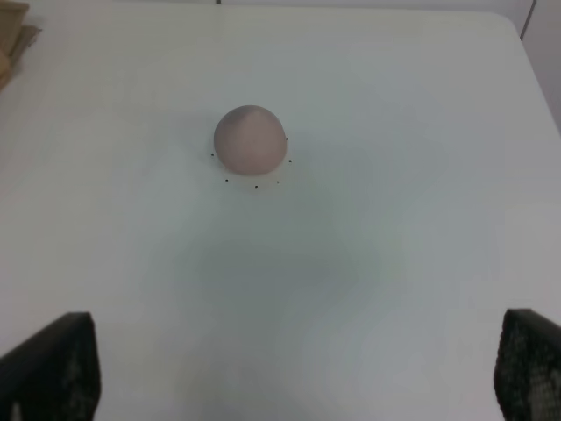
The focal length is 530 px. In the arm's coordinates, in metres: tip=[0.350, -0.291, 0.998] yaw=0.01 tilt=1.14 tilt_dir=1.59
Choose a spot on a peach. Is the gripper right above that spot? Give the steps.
Peach: at (252, 138)
Where the gripper would land: below the picture
Offset right in the picture ≈ -0.021 m
Offset up in the picture ≈ 0.307 m
Picture right, in the arm's axes = (cos(yaw), sin(yaw)) = (cos(0.01), sin(0.01)) = (1.000, 0.010)
Picture up, in the arm's axes = (-sin(yaw), cos(yaw)) = (-0.010, 1.000)
Move = offset right · picture right + offset up · picture up = -0.021 · (1.000, 0.010) + 0.307 · (-0.010, 1.000) = (-0.024, 0.307) m
Target = tip + move = (0.350, -0.291) + (-0.024, 0.307) = (0.326, 0.016) m
Distance to move = √((-0.024)² + 0.307²) = 0.308 m
Lined up (within 0.02 m)? 0.308 ≥ 0.02, so no
